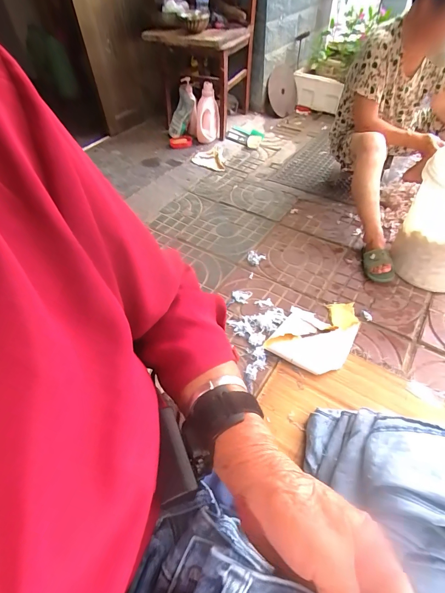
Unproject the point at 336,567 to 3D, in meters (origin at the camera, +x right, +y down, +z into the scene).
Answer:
(0.064, 0.152, 0.182)

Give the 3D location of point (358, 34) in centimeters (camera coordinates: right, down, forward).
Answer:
(70.7, -136.2, 169.0)

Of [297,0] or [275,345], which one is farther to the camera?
[297,0]

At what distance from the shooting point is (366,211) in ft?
3.93

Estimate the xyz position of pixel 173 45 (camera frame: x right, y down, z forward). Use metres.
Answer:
(-0.209, -1.083, 1.402)

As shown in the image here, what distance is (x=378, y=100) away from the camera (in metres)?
1.18

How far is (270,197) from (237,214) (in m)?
0.20

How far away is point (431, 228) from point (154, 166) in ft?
3.89

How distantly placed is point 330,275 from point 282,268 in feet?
0.56

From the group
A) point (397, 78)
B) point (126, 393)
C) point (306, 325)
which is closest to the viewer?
point (126, 393)

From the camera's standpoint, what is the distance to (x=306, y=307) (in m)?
1.06

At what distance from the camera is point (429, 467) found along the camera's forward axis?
0.59 metres

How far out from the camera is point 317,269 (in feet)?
3.85

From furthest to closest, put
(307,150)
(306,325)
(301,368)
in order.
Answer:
(307,150) > (306,325) > (301,368)

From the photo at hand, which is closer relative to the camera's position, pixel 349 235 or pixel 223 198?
pixel 349 235

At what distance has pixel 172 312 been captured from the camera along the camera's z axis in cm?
30.6

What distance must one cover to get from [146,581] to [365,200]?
1.23m

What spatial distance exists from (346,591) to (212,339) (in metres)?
0.19

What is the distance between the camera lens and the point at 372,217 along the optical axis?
117.6cm

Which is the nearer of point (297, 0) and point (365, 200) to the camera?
point (365, 200)

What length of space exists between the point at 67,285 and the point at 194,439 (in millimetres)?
152

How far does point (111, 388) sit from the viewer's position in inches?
8.80

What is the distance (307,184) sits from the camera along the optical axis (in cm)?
155.6
